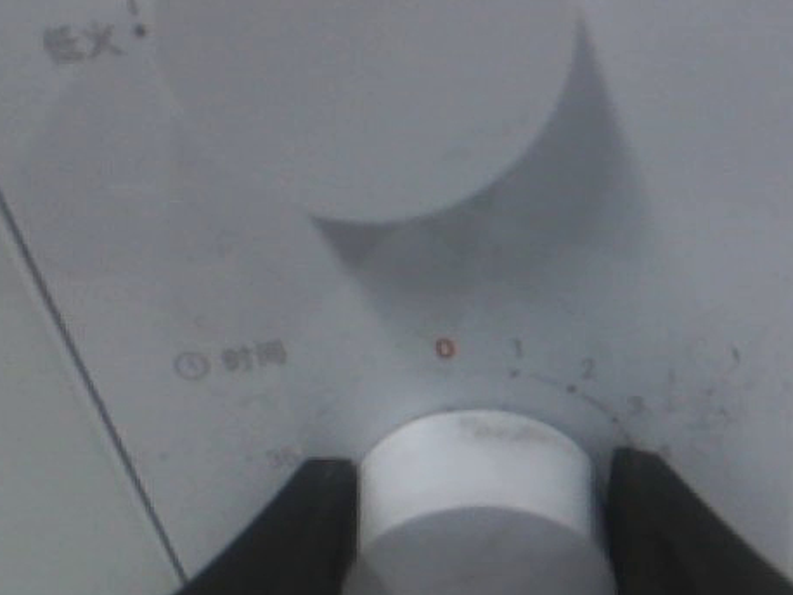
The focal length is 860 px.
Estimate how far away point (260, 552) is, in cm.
8.9
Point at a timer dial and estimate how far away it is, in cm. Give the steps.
Pixel: (362, 52)
Edges: (163, 68), (568, 68)
Size in pixels = 568 − 163 = 405 px
True size ≈ 3.5 cm
Distance = focal length × true size / size in pixels = 860 × 3.5 / 405 = 7.4 cm
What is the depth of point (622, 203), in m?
0.102
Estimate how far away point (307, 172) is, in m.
0.080
